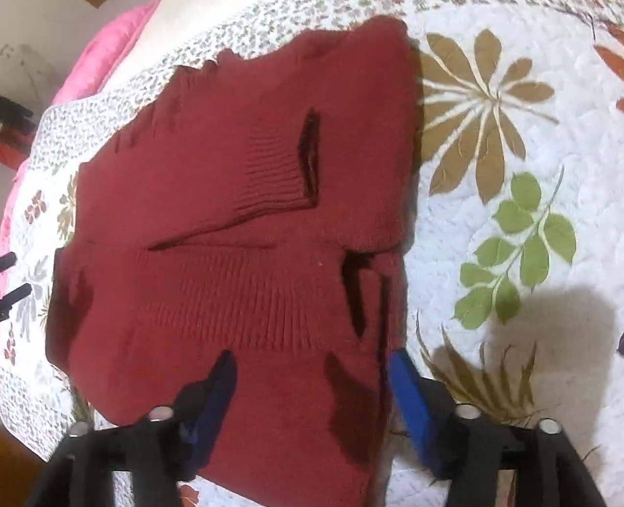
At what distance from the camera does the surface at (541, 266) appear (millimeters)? 124 mm
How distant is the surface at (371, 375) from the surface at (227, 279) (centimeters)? 11.3 cm
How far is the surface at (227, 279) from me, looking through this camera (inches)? 7.9 in
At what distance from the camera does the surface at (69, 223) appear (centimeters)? 37.2 cm
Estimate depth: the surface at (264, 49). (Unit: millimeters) 258 mm
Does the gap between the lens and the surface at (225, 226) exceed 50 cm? No
